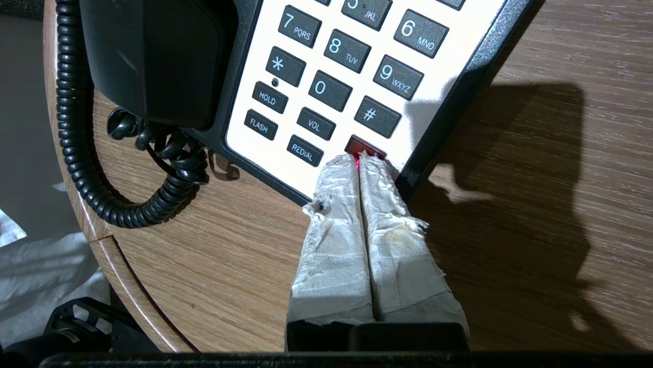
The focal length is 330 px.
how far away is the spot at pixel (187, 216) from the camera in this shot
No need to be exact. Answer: The spot at pixel (187, 216) sits about 19 cm away.
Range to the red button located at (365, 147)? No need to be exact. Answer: I'd estimate 12 cm.
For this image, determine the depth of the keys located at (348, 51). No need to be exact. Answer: 11 cm from the camera.
